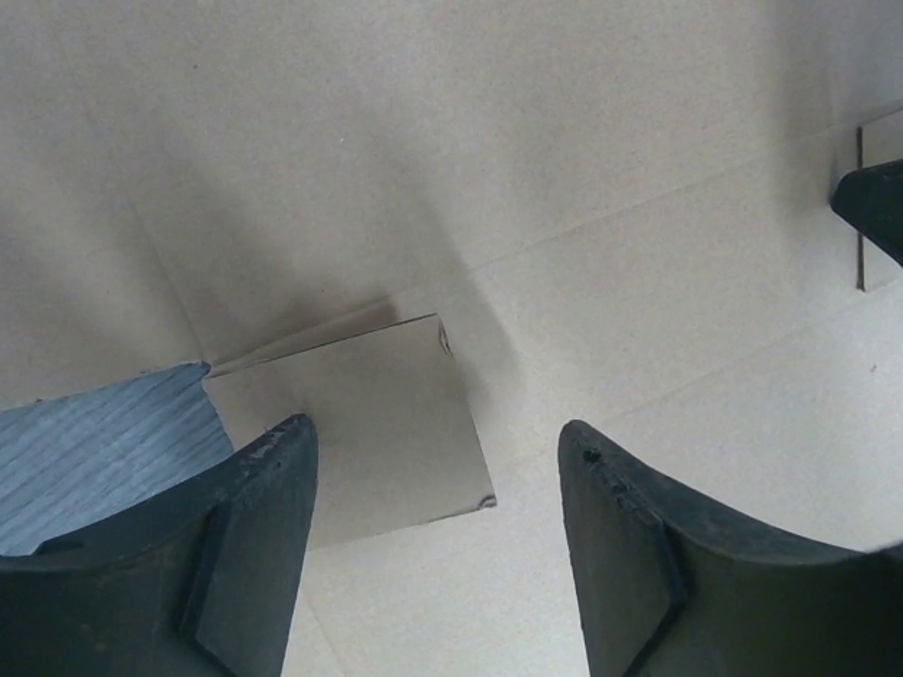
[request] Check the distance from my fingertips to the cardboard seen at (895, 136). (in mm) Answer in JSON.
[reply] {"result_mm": 167}
